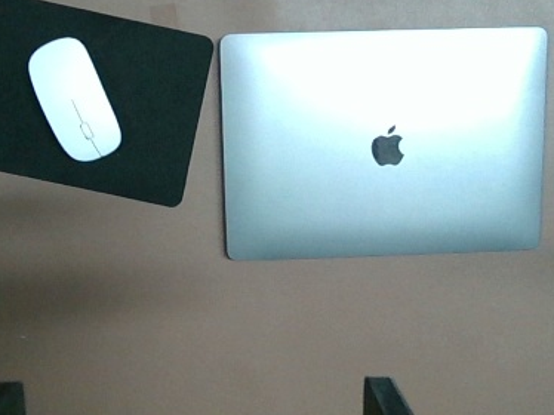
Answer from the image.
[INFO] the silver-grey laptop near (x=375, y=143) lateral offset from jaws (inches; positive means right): 6
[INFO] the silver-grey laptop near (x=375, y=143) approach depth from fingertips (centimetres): 38
